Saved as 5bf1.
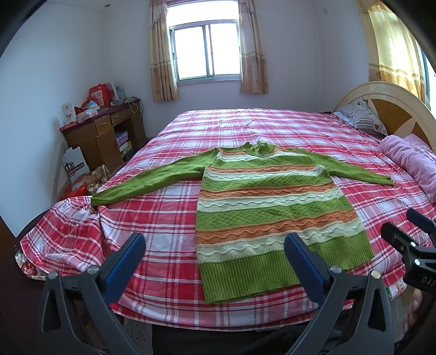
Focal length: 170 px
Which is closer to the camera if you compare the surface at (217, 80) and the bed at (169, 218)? For the surface at (217, 80) versus the bed at (169, 218), closer to the camera is the bed at (169, 218).
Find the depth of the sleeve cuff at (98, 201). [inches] Along the camera's viewing axis, the sleeve cuff at (98, 201) is 15.9 inches out.
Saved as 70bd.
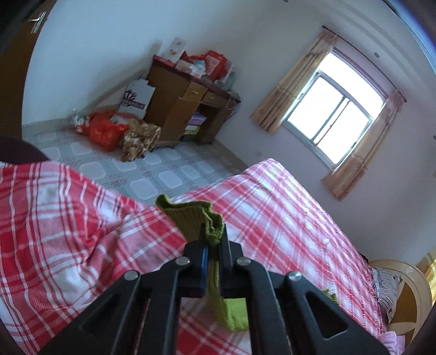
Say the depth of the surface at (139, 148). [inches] Along the camera's viewing axis, the surface at (139, 148) is 48.6 inches out.
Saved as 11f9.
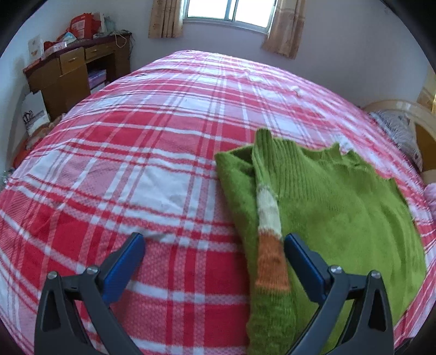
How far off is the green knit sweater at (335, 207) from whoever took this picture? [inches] The green knit sweater at (335, 207) has a depth from the camera of 5.6 inches.
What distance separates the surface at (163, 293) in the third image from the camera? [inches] The depth at the surface at (163, 293) in the third image is 3.4 inches.
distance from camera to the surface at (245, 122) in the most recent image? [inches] From where the picture was taken, the surface at (245, 122) in the most recent image is about 9.2 inches away.
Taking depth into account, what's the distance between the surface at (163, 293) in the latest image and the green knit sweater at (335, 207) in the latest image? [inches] The surface at (163, 293) in the latest image and the green knit sweater at (335, 207) in the latest image sit about 7.0 inches from each other.
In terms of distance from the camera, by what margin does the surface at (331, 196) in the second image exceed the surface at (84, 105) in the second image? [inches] The camera's distance to the surface at (331, 196) in the second image is greater than its distance to the surface at (84, 105) in the second image by 29.8 inches.
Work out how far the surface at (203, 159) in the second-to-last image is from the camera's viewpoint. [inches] Measured from the camera, the surface at (203, 159) in the second-to-last image is 75.4 inches away.
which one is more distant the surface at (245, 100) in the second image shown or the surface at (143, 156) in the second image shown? Of the surface at (245, 100) in the second image shown and the surface at (143, 156) in the second image shown, the one farther from the camera is the surface at (245, 100) in the second image shown.
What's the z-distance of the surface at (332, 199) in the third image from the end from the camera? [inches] In camera coordinates, the surface at (332, 199) in the third image from the end has a depth of 14.2 inches.
